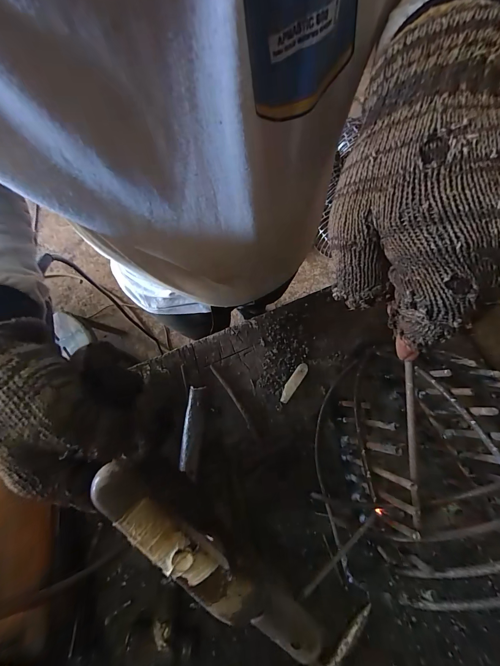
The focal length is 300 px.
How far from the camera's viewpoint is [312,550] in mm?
292

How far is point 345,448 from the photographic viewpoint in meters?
0.315

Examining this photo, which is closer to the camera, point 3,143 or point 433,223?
point 433,223

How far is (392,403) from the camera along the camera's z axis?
32.4 cm

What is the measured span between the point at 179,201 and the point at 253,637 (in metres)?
0.390

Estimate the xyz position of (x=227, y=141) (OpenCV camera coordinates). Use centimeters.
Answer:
(-1.5, -12.1, 18.7)

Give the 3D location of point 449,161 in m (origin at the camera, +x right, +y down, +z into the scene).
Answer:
(0.085, -0.073, 0.127)

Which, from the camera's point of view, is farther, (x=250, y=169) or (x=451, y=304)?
(x=250, y=169)

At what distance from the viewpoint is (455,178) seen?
12.6 centimetres

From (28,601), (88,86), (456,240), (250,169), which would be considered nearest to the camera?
(456,240)

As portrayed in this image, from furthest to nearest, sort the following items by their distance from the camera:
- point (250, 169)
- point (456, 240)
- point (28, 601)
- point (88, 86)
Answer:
point (28, 601) → point (250, 169) → point (88, 86) → point (456, 240)

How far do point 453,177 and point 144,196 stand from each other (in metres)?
0.187

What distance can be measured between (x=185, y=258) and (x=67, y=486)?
0.193m

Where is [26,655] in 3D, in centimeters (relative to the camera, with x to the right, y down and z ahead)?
(-16.1, 23.3, 21.4)

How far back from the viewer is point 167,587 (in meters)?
0.272

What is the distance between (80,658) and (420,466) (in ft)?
1.222

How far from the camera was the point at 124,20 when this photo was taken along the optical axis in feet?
0.437

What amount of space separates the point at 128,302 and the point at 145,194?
1181 mm

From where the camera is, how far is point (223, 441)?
31.5 centimetres

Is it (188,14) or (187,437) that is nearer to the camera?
(188,14)

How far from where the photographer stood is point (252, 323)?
34.7cm

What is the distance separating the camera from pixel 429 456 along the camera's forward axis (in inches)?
12.35
